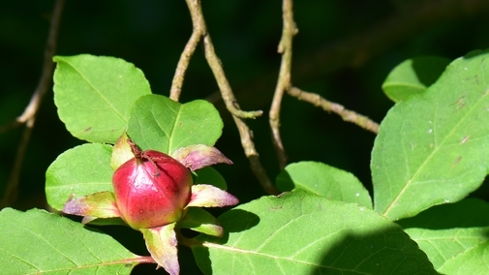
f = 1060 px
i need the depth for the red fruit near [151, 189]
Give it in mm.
Its depth is about 246 mm.
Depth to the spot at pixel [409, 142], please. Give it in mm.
Depth: 285 mm.
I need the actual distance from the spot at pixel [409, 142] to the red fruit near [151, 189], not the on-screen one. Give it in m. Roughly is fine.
Just about 0.08 m.
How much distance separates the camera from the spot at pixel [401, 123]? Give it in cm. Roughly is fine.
Close to 29 cm.
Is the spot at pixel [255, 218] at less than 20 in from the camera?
yep
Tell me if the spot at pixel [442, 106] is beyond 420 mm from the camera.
nope
